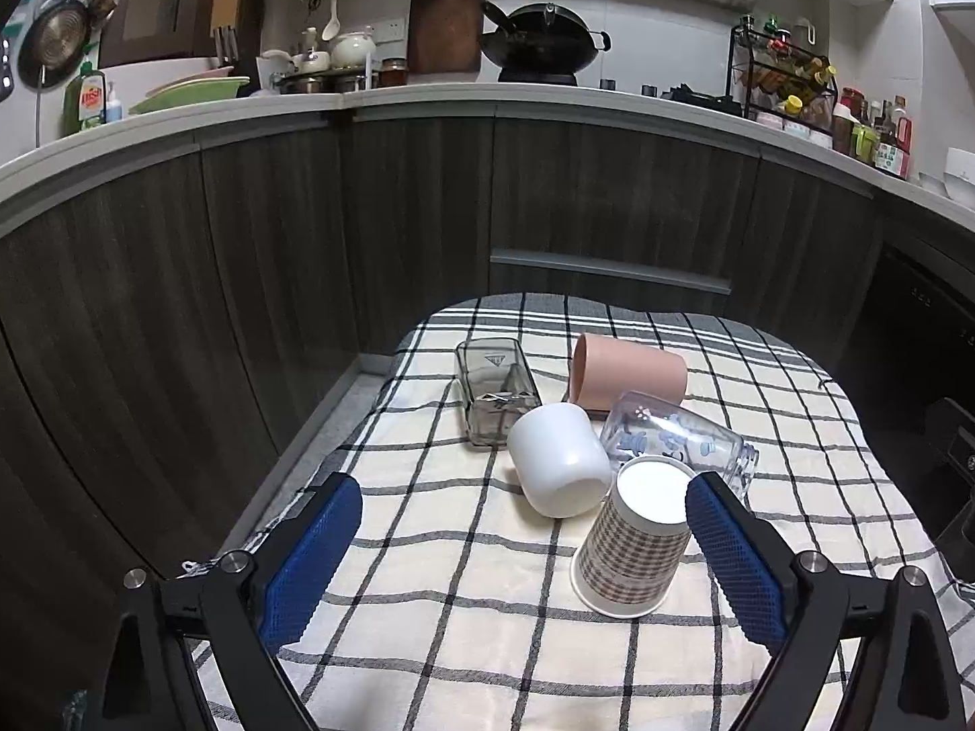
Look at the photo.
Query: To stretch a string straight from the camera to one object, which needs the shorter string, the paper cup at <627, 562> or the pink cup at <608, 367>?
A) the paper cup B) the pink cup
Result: A
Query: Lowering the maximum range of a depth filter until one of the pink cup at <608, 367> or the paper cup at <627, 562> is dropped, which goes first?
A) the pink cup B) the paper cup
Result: A
